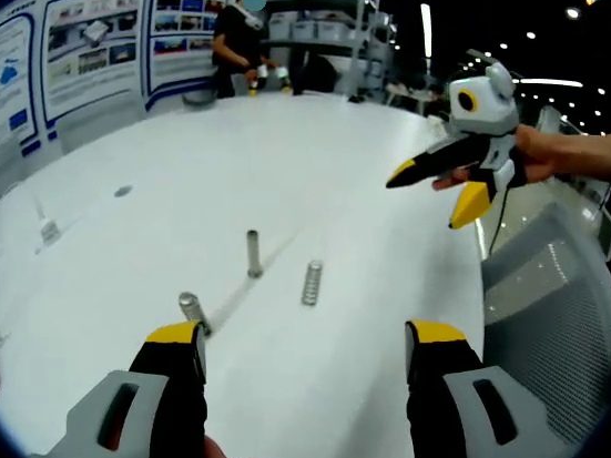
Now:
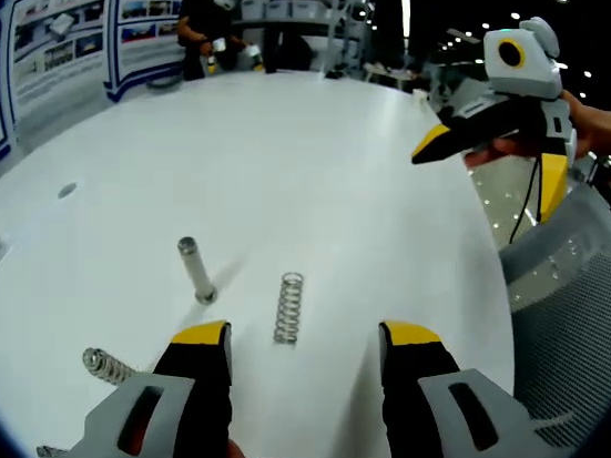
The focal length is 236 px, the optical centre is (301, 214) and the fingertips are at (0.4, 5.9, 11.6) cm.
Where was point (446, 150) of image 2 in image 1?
[414, 178]
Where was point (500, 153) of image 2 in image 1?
[458, 180]
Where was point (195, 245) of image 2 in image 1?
[257, 235]
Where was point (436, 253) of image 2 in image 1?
[424, 256]
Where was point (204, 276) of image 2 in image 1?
[257, 258]
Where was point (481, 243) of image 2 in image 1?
[465, 251]
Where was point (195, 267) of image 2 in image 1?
[254, 251]
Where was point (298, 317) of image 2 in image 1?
[317, 294]
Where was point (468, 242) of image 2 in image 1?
[454, 250]
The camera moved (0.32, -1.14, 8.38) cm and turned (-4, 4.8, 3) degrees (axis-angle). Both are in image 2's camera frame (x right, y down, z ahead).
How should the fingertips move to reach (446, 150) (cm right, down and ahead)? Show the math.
In image 1: (414, 178)
Lens distortion: too large to triangulate
Depth by eye ~ 17.1 cm
Right of the camera ~ 12.5 cm
Down from the camera ~ -5.6 cm
From the fingertips = (right, down, depth) - fingertips = (12.5, -5.6, 17.1) - (0.4, 5.9, 11.6) = (12.1, -11.5, 5.5) cm
Is that point where the fingertips would close? no
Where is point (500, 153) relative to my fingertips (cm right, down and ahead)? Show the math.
In image 1: (458, 180)
Lens distortion: too large to triangulate
Depth by eye ~ 15.7 cm
Right of the camera ~ 18.7 cm
Down from the camera ~ -5.7 cm
From the fingertips = (right, down, depth) - fingertips = (18.7, -5.7, 15.7) - (0.4, 5.9, 11.6) = (18.3, -11.6, 4.1) cm
Is that point where the fingertips would close? no
